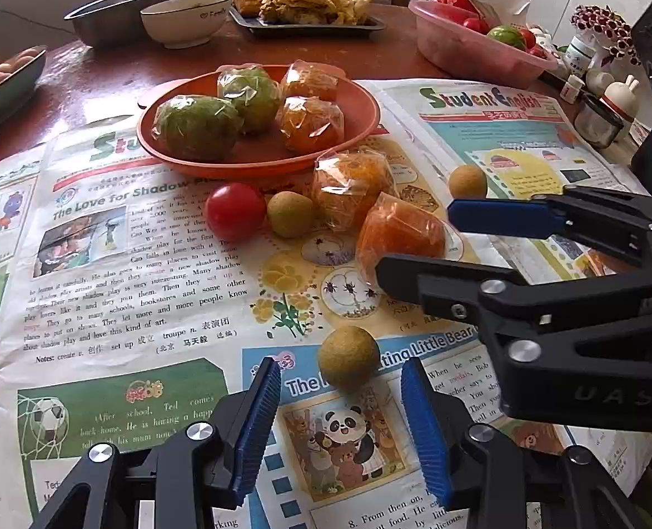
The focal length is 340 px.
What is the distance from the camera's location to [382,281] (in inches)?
4.91

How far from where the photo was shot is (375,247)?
138 mm

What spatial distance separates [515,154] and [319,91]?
0.177 metres

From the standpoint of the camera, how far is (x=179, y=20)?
0.919ft

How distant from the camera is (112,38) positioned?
326 millimetres

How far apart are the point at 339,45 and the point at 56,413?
43.7 cm

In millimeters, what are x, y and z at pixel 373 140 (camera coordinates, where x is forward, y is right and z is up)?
(229, 33, 88)

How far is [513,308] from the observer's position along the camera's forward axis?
0.079 m

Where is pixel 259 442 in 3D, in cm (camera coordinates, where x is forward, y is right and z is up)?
(8.5, -1.9, -4.9)

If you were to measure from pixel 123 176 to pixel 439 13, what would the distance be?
0.472 meters

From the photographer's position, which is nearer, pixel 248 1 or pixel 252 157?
pixel 252 157

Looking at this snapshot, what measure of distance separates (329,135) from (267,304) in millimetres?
101

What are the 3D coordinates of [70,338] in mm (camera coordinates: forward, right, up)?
(120, -116, -31)

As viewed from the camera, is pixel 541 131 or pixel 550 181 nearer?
pixel 550 181

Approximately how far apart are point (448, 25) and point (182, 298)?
1.182 feet

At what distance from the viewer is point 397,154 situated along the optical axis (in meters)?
0.223

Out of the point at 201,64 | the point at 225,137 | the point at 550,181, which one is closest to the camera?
the point at 225,137

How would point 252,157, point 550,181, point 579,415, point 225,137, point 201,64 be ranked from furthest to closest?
point 201,64 > point 550,181 > point 252,157 > point 225,137 > point 579,415

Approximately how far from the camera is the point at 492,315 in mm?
84

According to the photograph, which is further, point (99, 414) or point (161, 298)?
point (161, 298)

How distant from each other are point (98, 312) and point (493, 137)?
31.4 cm

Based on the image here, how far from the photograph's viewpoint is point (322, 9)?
37.7cm

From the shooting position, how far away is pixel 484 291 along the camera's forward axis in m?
0.087
